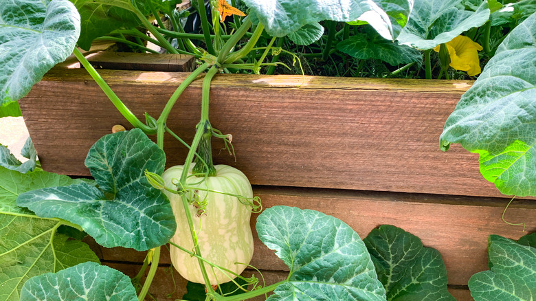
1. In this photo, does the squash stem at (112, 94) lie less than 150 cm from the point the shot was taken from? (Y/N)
Y
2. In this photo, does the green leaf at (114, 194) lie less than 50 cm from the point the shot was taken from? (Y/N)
N
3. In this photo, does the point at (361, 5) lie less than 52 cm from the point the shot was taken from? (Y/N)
N
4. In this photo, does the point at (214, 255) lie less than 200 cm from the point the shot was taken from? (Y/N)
Y
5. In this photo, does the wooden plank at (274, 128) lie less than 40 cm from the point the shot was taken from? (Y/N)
N
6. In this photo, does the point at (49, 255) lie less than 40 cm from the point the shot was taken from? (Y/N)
N
